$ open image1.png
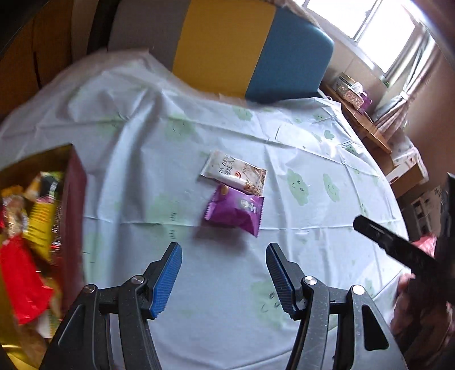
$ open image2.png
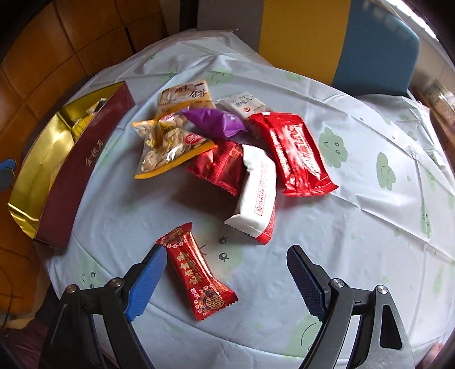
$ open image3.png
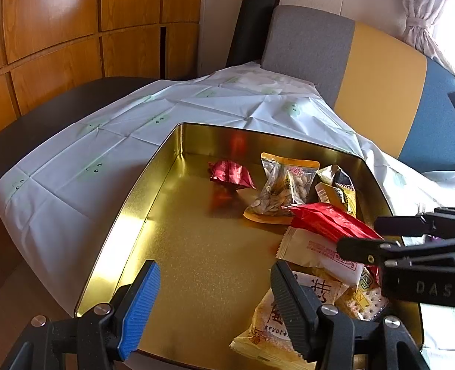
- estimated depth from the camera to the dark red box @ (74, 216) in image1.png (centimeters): 12.4
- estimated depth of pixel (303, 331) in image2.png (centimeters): 11.0
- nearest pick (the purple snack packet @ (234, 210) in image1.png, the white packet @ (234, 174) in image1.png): purple snack packet
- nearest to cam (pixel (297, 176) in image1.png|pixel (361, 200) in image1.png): pixel (297, 176) in image1.png
